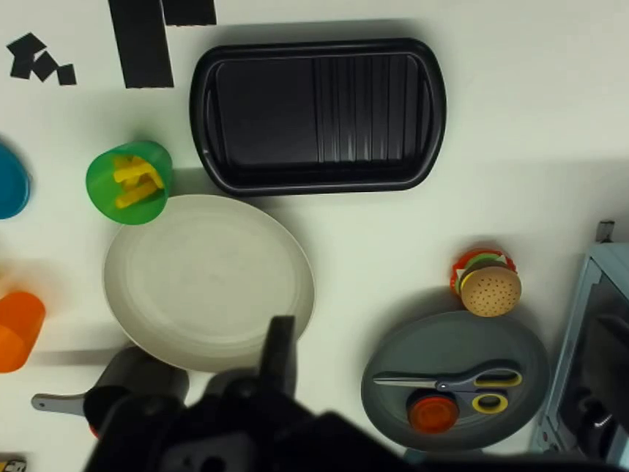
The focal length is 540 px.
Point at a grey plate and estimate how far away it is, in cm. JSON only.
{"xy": [457, 330], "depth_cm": 69.4}
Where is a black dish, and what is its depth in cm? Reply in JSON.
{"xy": [318, 118], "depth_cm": 55.9}
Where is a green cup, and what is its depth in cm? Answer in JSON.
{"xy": [102, 184], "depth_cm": 53.3}
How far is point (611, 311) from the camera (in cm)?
58.4
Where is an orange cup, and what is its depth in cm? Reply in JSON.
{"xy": [4, 333], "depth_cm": 61.1}
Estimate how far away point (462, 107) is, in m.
0.560
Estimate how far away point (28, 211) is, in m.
0.618
